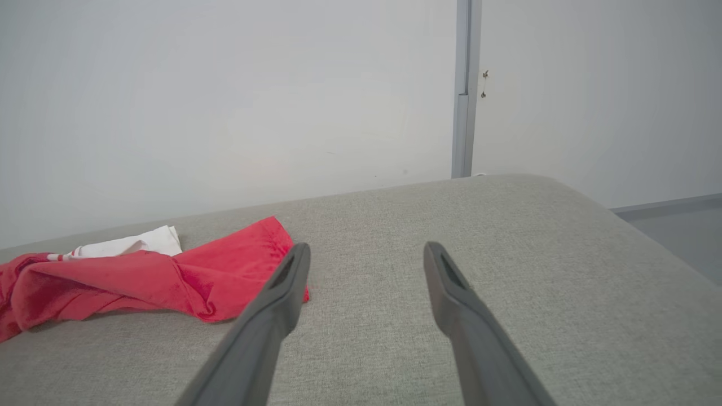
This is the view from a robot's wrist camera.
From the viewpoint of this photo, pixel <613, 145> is 688 millimeters away.
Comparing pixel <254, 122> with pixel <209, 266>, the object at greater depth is pixel <254, 122>.
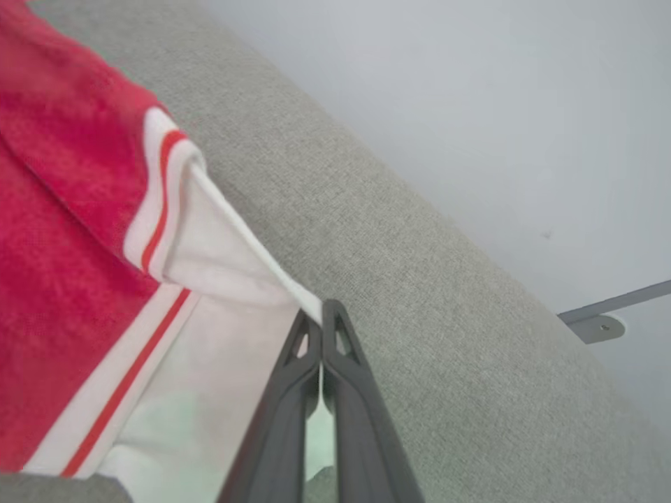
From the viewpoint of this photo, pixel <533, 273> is 436 millimeters away.
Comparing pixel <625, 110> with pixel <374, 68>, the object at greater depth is pixel <374, 68>.
